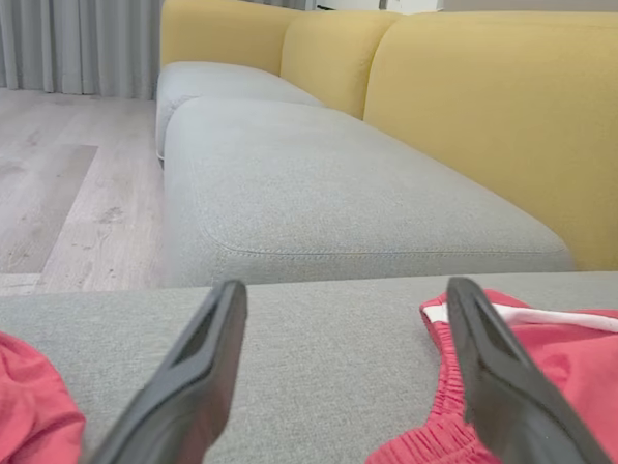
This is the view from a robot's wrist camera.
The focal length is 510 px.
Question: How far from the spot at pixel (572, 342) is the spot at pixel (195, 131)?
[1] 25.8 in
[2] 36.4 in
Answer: [2] 36.4 in

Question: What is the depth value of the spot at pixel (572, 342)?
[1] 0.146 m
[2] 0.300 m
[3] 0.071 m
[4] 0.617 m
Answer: [2] 0.300 m

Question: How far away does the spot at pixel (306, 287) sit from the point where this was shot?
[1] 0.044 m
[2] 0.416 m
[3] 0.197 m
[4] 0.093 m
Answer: [2] 0.416 m

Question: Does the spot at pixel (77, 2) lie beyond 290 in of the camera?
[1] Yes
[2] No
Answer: [2] No

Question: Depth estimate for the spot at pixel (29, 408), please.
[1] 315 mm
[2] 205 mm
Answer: [2] 205 mm

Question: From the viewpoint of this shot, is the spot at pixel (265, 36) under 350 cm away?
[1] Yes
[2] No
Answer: [1] Yes

